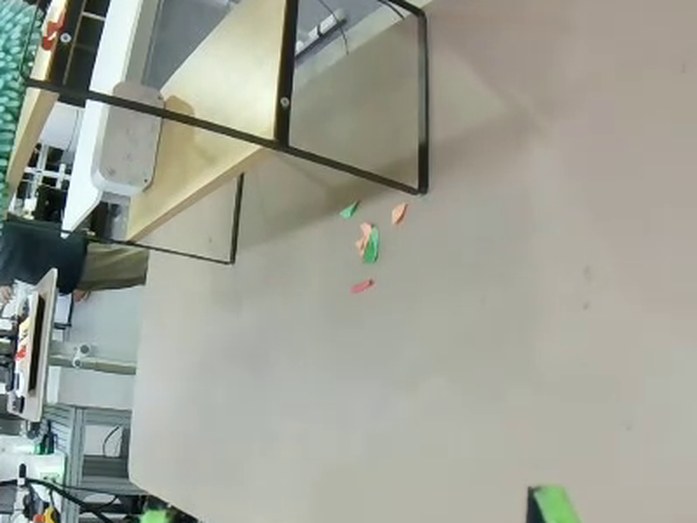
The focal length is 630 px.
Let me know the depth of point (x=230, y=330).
Around 86.3 centimetres.
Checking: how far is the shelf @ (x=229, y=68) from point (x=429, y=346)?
Around 33.0 centimetres.
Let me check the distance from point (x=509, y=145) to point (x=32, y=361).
Around 213.1 centimetres.
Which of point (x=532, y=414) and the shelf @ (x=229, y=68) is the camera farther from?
The shelf @ (x=229, y=68).
